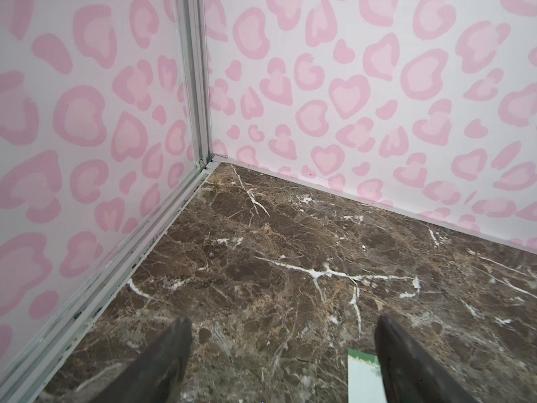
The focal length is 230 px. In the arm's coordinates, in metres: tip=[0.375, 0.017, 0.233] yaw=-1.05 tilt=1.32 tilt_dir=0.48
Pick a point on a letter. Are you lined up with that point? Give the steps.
Letter: pixel (363, 379)
Spot straight below the gripper: below the image
Gap right in the image ≈ 0.136 m
Gap up in the image ≈ 0.036 m
Image right, in the arm's axes = (cos(yaw), sin(yaw)) = (cos(-1.05), sin(-1.05)) = (0.498, -0.867)
Image up, in the arm's axes = (-sin(yaw), cos(yaw)) = (0.867, 0.498)
Move = gap right · image right + gap up · image up = 0.136 · (0.498, -0.867) + 0.036 · (0.867, 0.498) = (0.099, -0.100) m
Goal = tip + move = (0.375, 0.017) + (0.099, -0.100) = (0.474, -0.083) m
Length of the move = √(0.099² + (-0.100)²) = 0.141 m
Lined up (within 0.02 m)? 0.141 ≥ 0.02, so no
